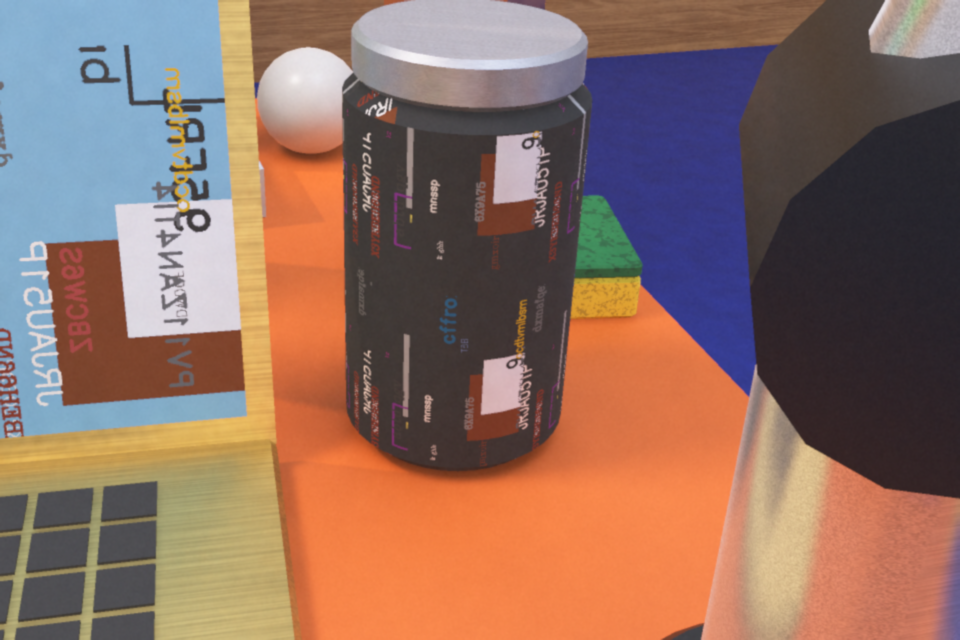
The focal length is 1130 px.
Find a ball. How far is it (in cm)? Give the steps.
Location: (304, 100)
Opposite edges: (295, 150), (309, 48)
Span in the image = √((309 - 295)² + (150 - 48)²) = 103 px
Real span ≈ 5.4 cm
Distance from the camera = focal length × real span / span in the image = 1130 × 5.4 / 103 = 59.2 cm
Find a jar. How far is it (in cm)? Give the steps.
Location: (461, 226)
Opposite edges: (344, 235), (578, 235)
Span in the image = 578 - 344 = 234 px
Real span ≈ 7.4 cm
Distance from the camera = focal length × real span / span in the image = 1130 × 7.4 / 234 = 35.7 cm
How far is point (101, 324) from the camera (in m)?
0.353
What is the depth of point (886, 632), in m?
0.199
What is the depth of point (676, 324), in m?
0.481
